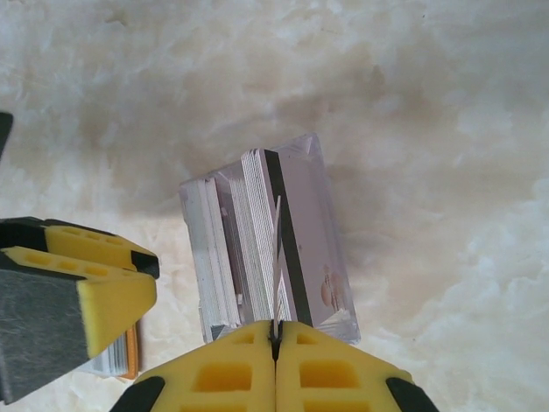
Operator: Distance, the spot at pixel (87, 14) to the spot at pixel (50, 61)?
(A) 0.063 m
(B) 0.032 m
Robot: A
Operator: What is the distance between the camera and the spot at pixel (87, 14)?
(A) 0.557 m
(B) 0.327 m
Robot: B
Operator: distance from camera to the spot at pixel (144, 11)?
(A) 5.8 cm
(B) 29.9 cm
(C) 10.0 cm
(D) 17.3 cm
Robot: B
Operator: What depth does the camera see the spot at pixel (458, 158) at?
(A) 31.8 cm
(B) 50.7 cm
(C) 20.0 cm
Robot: C
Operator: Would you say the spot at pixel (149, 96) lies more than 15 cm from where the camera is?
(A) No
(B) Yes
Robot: B
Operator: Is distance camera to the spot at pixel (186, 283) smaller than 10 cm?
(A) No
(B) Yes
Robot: A
